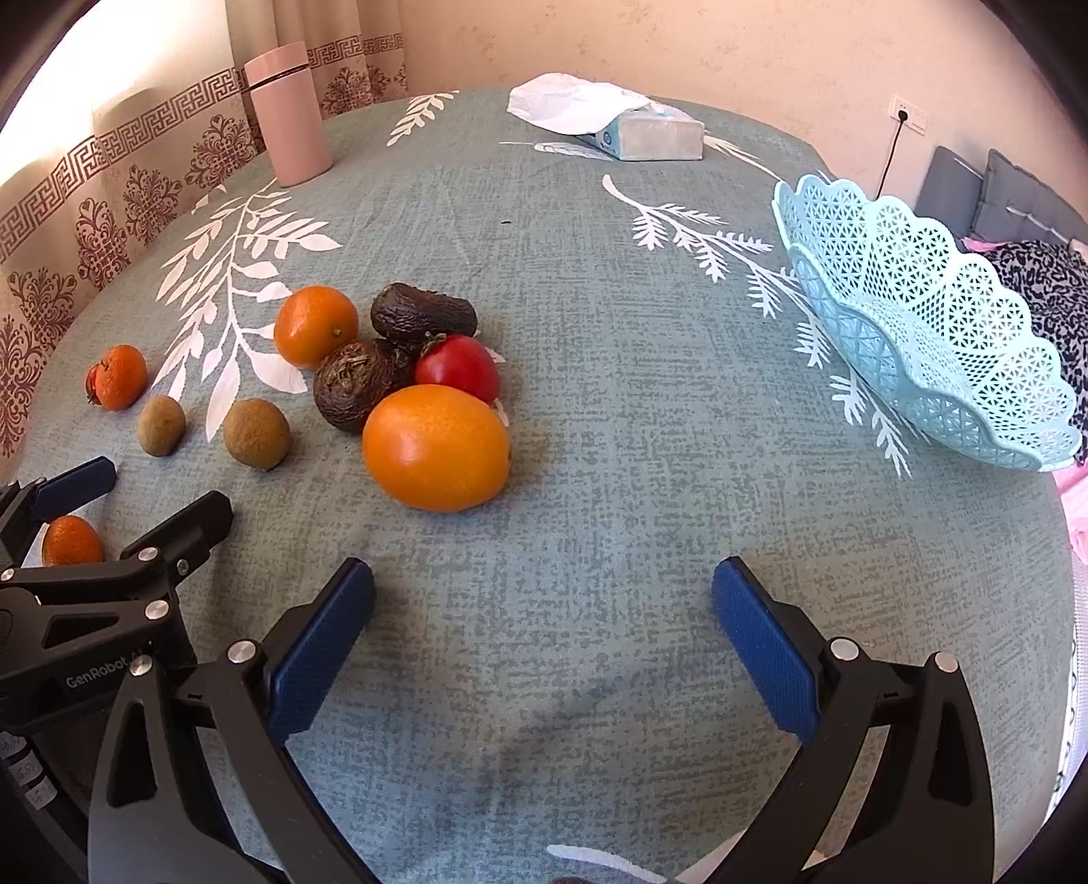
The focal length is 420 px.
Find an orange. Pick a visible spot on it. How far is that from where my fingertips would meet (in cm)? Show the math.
Where the fingertips would meet: pixel (542, 561), depth ~ 12.9 cm
Orange: pixel (436, 449), depth ~ 10.7 cm
Ahead = object depth - fingertip depth = 10.7 - 12.9 = -2.2 cm
Right of the fingertips ~ -2.8 cm
Down from the fingertips ~ -3.5 cm
Distance = sqrt(ahead**2 + right**2 + down**2) = sqrt((-2.2)**2 + (-2.8)**2 + (-3.5)**2) = 5.0 cm
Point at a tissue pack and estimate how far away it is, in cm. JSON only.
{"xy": [659, 130], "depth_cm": 26.7}
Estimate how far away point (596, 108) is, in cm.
25.5
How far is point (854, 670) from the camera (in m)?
0.053
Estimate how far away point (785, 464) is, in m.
0.133
